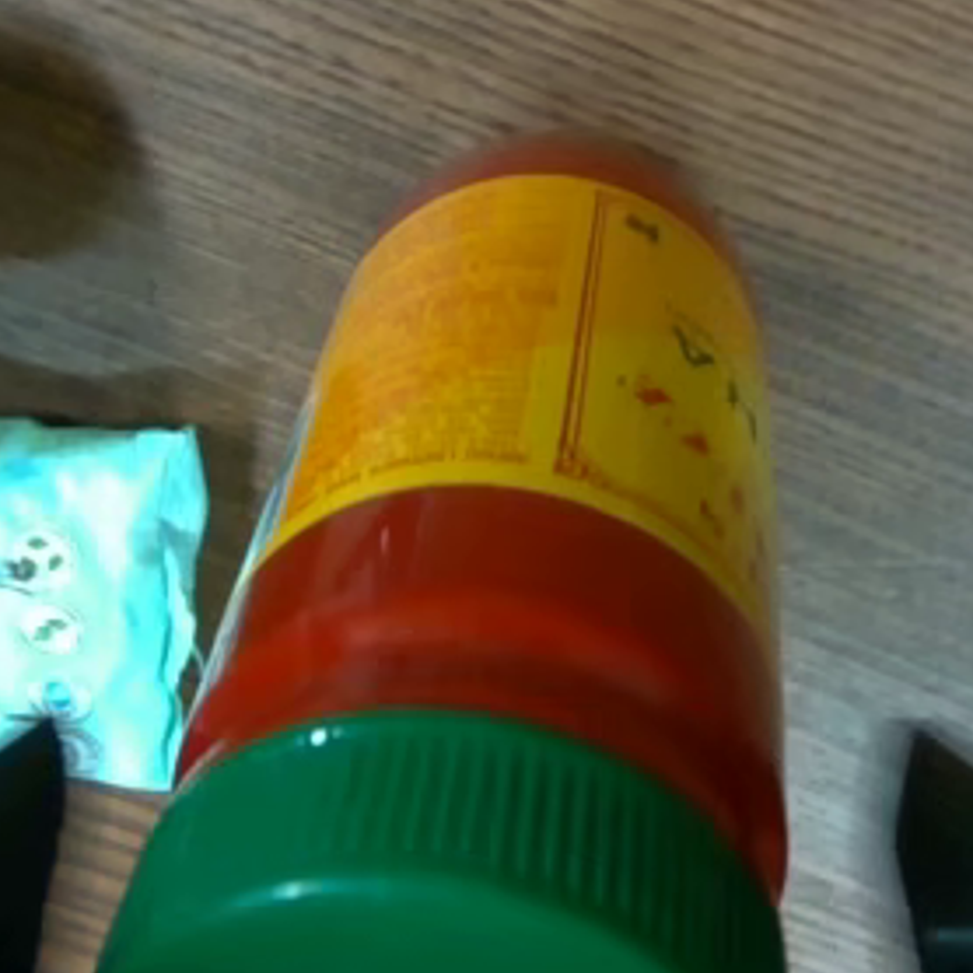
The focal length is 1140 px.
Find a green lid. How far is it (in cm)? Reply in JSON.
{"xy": [414, 848], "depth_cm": 7.5}
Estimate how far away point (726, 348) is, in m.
0.136
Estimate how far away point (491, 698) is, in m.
0.085
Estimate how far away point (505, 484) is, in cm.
10.2
